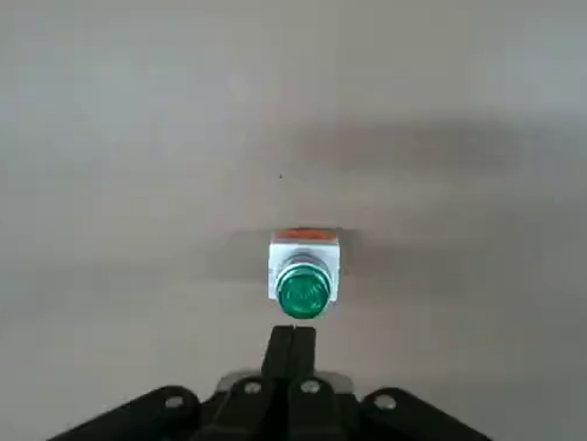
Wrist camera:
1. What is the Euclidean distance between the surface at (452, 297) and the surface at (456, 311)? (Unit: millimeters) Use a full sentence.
The surface at (456, 311) lies at a distance from the surface at (452, 297) of about 10 millimeters.
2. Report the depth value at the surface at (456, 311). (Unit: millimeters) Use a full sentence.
The surface at (456, 311) lies at roughly 284 millimeters from the camera.
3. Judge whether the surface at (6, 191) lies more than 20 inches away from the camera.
no
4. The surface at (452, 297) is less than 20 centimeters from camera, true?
no
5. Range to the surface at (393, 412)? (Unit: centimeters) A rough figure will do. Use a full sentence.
The depth of the surface at (393, 412) is 10 centimeters.
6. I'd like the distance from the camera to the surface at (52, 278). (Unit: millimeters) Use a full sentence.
In camera coordinates, the surface at (52, 278) has a depth of 287 millimeters.
